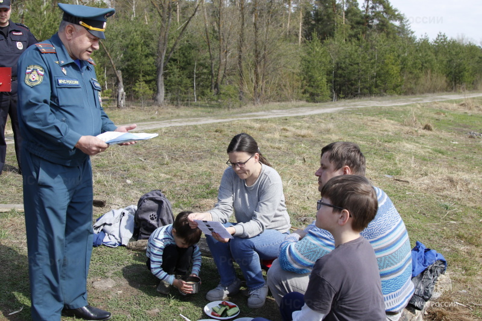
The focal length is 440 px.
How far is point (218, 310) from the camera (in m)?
3.391
